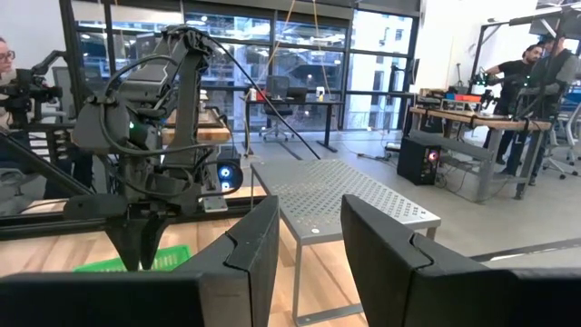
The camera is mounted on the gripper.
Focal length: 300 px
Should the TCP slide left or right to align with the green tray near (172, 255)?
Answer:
Pretty sure it's left.
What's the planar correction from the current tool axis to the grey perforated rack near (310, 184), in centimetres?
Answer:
It's 2.7 cm right and 16.8 cm down.
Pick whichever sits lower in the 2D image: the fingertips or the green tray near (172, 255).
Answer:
The green tray near (172, 255) is lower in the 2D image.
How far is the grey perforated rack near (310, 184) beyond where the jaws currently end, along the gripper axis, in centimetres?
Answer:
Something like 38.6 cm.
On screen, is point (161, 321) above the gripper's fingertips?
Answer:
No.
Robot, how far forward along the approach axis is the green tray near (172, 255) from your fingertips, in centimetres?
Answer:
Approximately 28.2 cm.
